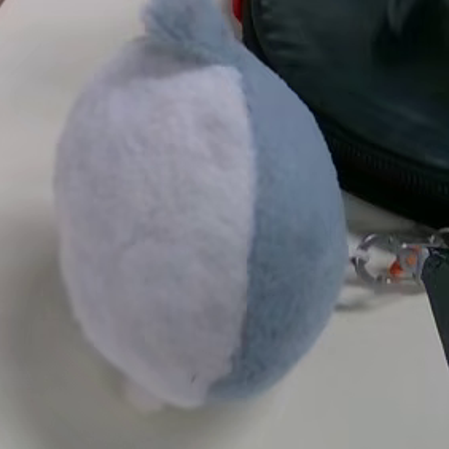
Question: To pick up the grey-white plush charm located at (195, 261), how wide is it across in cm? Tell me briefly.
Answer: Close to 6.1 cm.

Question: I want to know how far the grey-white plush charm located at (195, 261) is from the camera. (in cm) Answer in a sentence.
Answer: I'd say 11.6 cm.

